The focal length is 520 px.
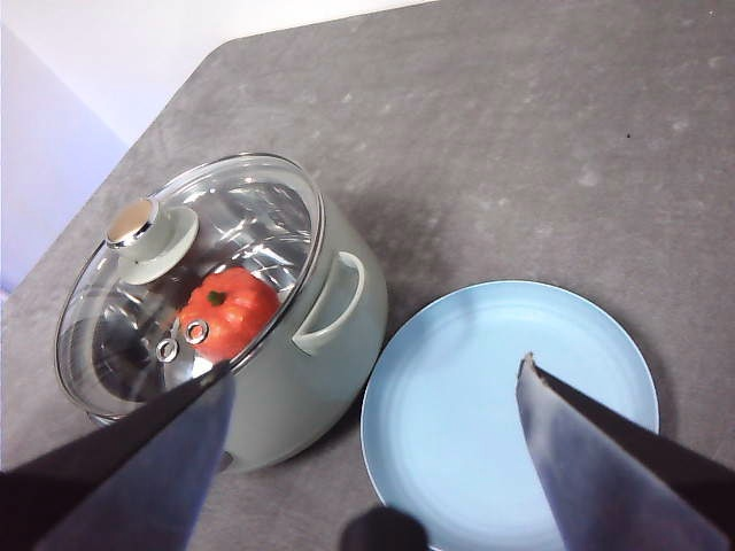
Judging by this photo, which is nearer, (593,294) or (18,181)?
(593,294)

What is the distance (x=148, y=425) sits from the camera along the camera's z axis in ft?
0.249

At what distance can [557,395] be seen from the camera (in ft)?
0.301

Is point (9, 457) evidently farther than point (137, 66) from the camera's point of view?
No

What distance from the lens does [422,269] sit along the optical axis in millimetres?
477

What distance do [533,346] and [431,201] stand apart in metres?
0.196

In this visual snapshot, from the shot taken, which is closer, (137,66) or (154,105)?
(137,66)

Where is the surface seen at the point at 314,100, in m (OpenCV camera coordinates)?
(-0.089, -0.246, 0.735)

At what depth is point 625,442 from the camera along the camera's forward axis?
0.239ft

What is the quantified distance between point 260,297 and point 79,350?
0.141 m

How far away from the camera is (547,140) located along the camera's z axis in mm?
503

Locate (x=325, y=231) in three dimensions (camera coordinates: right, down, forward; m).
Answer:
(-0.036, -0.030, 0.365)

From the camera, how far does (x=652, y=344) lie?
355mm

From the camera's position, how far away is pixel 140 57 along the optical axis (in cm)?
116.1

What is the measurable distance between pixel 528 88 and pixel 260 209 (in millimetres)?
316

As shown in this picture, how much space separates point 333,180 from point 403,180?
3.77 inches

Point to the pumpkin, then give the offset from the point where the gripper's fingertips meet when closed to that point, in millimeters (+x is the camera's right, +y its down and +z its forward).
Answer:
(227, 311), offset (-114, 3, 262)

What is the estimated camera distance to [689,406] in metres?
0.325

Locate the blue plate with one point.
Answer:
[482, 380]
